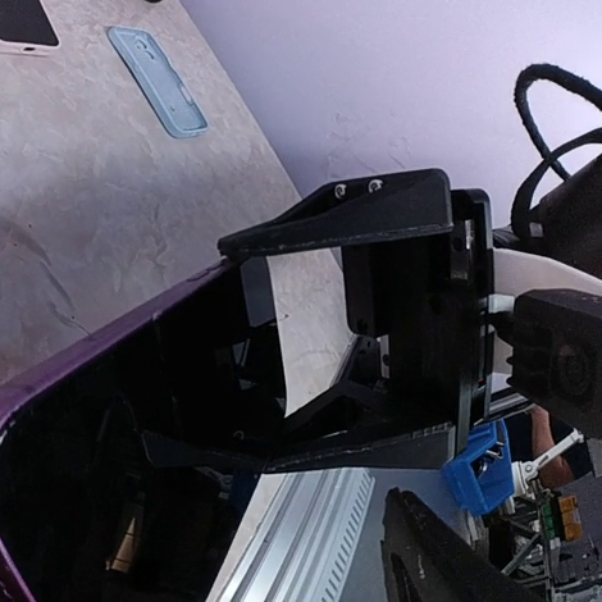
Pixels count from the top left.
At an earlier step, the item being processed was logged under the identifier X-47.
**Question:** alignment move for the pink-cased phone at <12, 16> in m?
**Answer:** left 0.185 m; up 0.165 m

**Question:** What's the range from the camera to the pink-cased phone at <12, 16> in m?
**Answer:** 0.286 m

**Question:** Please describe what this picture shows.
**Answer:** A black gripper is beside a glossy black device with a purple edge, near a mottled pale tabletop with a light blue phone case on it, while a blue bin and assorted equipment appear in the background.

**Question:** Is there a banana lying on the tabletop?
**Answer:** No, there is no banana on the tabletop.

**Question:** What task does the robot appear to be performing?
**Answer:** The robot appears to be handling a flat, glossy, phone-like device with its gripper.

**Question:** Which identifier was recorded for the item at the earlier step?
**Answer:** X-47

